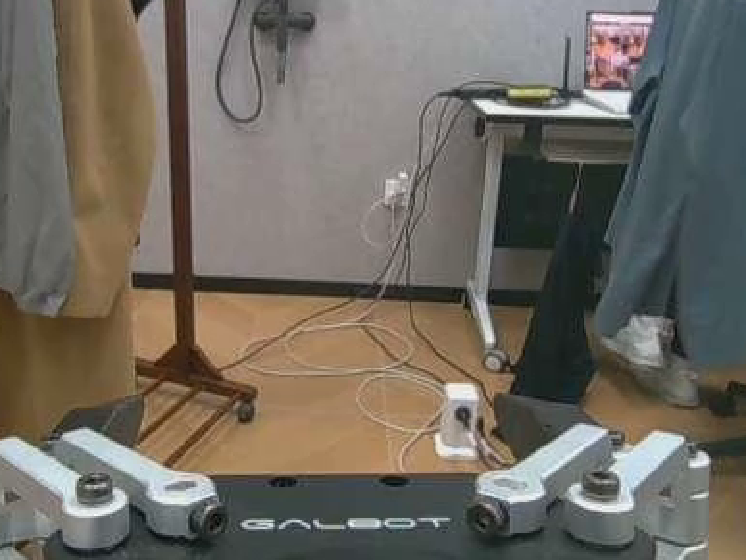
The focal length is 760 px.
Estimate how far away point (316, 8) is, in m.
2.396
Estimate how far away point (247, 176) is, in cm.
257.0
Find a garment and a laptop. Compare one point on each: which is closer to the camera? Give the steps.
Garment: pixel (687, 154), depth: about 123.1 cm
Laptop: pixel (620, 50), depth: about 217.3 cm
Comparison: 123.1 < 217.3
Answer: garment
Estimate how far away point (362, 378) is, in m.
2.117
